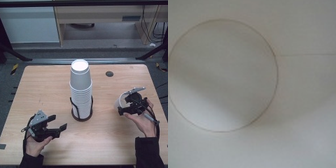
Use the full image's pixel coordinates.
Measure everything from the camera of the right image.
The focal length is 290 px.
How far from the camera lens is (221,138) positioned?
115 millimetres

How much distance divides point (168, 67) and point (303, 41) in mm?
55

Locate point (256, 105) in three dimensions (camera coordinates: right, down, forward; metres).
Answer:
(0.002, 0.010, 0.127)

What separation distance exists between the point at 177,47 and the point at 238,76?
0.029 m

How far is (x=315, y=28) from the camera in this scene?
0.311 ft

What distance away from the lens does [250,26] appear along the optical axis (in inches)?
4.59

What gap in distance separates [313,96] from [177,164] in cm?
5.2

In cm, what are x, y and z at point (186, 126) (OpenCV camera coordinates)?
(-2.5, 1.7, 11.0)

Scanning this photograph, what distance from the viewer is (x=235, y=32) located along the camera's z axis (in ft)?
0.388

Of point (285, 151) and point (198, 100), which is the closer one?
point (285, 151)

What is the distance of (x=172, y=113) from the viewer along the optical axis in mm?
108

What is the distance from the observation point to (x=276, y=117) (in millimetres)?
119

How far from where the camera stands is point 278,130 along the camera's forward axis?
0.111 m

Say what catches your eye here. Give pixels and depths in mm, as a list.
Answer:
- cup (251, 93): 126 mm

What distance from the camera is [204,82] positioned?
122 mm

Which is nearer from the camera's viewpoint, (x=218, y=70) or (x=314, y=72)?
(x=314, y=72)

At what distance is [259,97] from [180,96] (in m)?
0.034

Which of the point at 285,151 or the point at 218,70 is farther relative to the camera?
the point at 218,70
